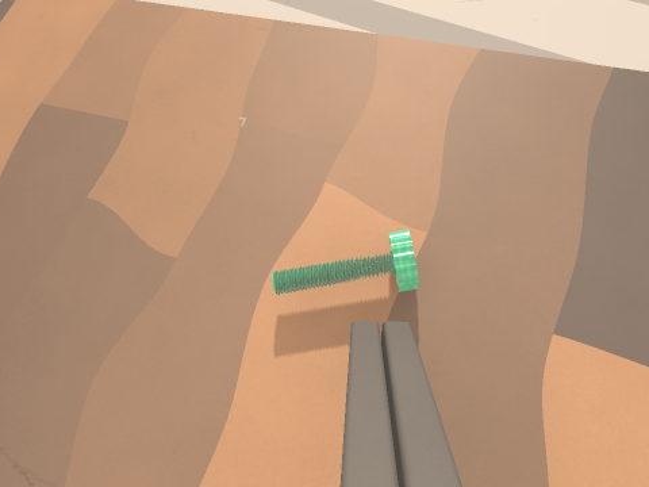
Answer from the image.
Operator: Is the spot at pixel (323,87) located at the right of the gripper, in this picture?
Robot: No
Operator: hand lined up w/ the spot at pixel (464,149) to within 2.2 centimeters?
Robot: No
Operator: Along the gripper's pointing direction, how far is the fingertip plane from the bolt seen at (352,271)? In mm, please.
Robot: 10 millimeters
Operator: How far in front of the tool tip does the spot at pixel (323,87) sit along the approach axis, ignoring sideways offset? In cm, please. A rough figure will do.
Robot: 6 centimeters
